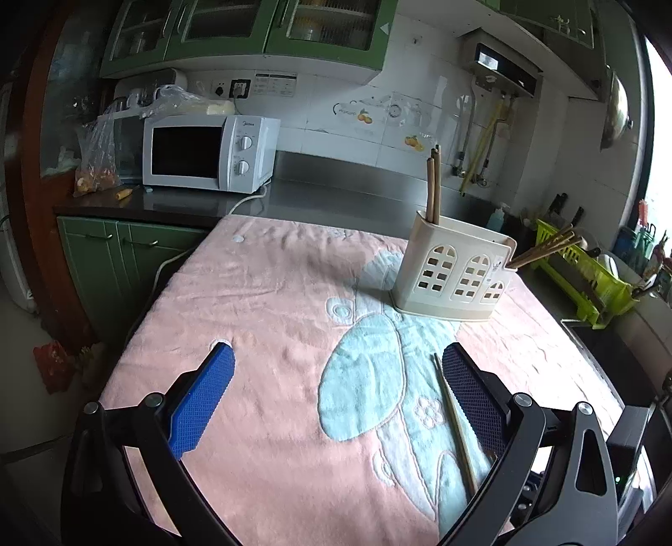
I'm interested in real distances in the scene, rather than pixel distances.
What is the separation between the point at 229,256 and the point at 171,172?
542 mm

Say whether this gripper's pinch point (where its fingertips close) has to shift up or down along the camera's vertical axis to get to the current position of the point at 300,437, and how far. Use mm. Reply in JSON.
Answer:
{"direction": "down", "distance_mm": 111}

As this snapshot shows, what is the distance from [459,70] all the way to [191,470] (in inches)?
56.57

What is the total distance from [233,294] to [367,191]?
2.960ft

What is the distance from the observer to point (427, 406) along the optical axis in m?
0.246

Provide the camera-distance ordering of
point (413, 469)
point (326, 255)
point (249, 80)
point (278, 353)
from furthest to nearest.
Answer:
point (249, 80) → point (326, 255) → point (278, 353) → point (413, 469)

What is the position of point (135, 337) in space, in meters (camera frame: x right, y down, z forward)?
(-0.238, 0.076, 0.227)

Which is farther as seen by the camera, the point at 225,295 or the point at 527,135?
the point at 527,135

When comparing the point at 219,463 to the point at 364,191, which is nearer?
the point at 219,463

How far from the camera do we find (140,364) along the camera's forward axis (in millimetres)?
200

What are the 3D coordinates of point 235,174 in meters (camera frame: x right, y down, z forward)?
(-0.310, -0.291, 0.698)

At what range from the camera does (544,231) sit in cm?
73.4

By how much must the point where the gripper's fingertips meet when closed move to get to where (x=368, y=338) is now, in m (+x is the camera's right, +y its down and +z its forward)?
(0.037, 0.049, 0.186)

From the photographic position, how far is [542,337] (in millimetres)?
386

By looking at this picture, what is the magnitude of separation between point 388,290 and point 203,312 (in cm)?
29.0

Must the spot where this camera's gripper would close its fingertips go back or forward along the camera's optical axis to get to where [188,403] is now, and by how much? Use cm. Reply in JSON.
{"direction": "back", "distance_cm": 6.4}

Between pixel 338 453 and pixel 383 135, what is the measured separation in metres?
1.119

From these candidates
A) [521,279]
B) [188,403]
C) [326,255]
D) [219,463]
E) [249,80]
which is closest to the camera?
[188,403]

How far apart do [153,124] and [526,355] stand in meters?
1.132

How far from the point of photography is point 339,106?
3.020 ft

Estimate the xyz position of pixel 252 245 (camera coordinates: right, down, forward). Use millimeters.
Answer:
(-160, -49, 462)

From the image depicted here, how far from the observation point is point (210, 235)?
1.540ft

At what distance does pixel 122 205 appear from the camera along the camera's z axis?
56.0 cm

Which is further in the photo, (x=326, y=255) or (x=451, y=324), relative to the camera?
(x=326, y=255)

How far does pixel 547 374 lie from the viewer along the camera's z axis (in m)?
0.300

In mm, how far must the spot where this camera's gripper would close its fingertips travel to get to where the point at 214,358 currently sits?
63

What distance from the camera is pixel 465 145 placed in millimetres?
1005
